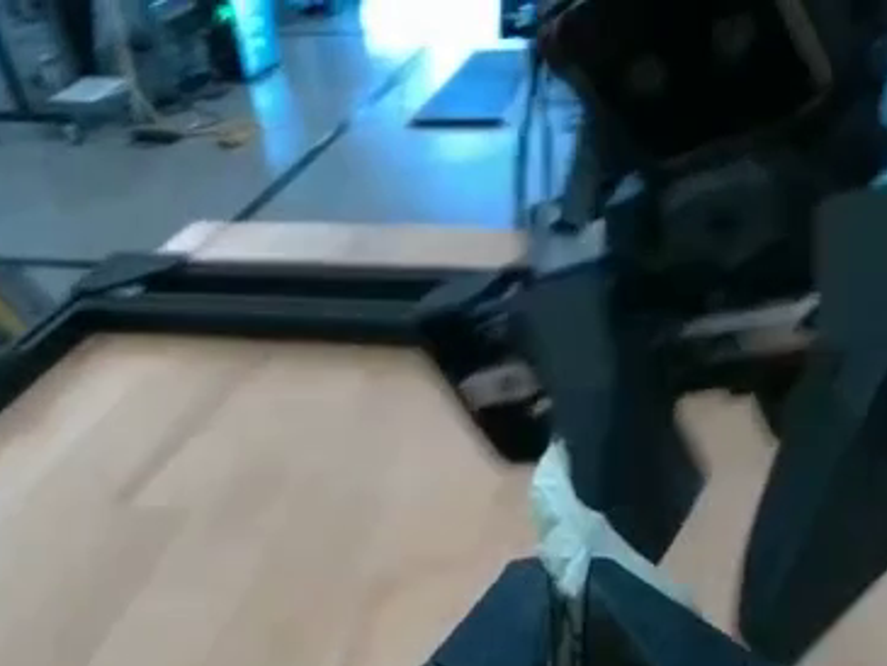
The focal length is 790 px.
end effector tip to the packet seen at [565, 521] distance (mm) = 17
